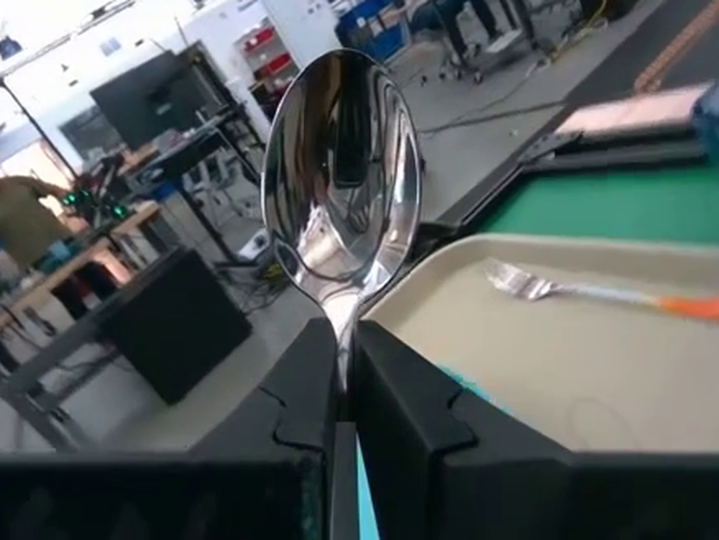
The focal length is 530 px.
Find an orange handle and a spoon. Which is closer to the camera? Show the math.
Orange handle: pixel (709, 309), depth ~ 35.0 cm
Spoon: pixel (342, 163), depth ~ 11.4 cm
Compare the depths: 11.4 < 35.0
Closer: spoon
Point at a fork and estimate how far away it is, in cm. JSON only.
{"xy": [512, 279], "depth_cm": 50.1}
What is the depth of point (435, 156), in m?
3.688
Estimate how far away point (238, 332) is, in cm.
304.5
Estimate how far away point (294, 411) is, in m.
0.067
